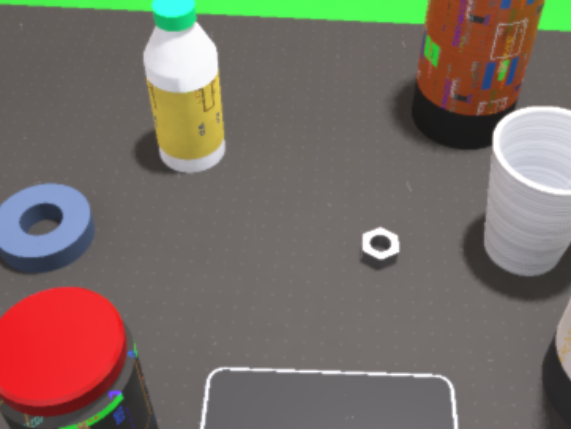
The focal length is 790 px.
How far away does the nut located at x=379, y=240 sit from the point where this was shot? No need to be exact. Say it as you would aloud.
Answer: Fifty-nine centimetres
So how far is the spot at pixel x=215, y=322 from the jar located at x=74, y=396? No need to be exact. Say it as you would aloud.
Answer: Nineteen centimetres
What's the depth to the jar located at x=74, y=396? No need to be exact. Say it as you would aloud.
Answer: Thirty-eight centimetres
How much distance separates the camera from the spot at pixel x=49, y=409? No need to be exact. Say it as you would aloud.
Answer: Thirty-eight centimetres
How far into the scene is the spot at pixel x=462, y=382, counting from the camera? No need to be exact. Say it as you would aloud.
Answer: Fifty-two centimetres
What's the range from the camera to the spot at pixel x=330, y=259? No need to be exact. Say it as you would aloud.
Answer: Fifty-nine centimetres
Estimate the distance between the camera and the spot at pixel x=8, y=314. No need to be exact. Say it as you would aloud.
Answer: Forty-one centimetres
